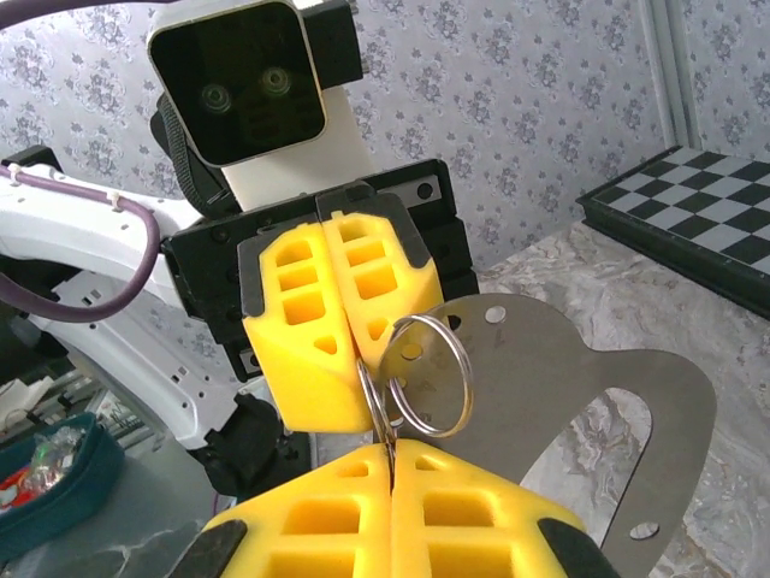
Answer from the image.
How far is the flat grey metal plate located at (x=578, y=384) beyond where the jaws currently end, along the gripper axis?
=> I'd say 3.5 cm.
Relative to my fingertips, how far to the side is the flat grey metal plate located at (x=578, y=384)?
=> For the flat grey metal plate located at (x=578, y=384): 5.1 cm right.
